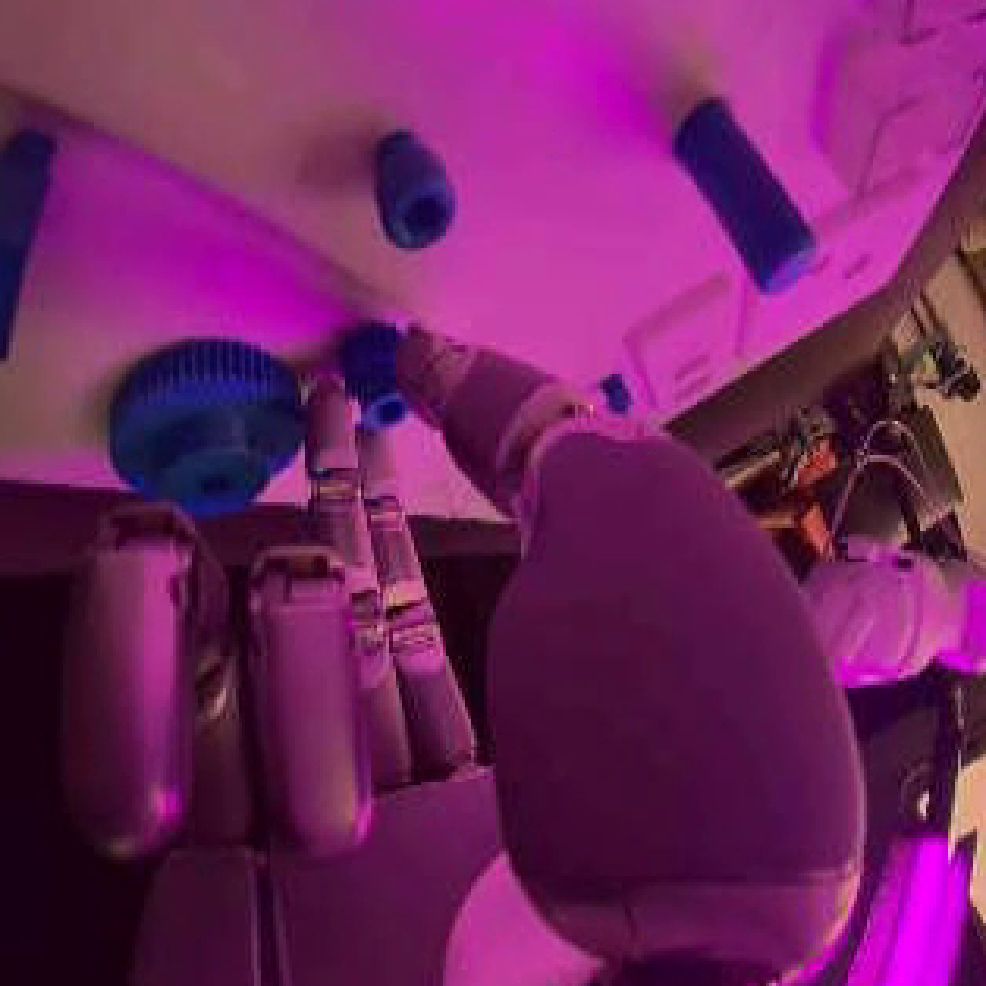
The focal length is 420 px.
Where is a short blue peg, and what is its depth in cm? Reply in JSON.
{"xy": [409, 186], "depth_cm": 6.1}
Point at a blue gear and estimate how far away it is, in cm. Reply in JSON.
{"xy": [205, 422], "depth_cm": 9.9}
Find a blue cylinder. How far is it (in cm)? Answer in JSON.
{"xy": [748, 189], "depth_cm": 6.9}
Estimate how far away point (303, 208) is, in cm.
7.2
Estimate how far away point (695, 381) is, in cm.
24.2
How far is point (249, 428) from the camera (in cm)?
10.9
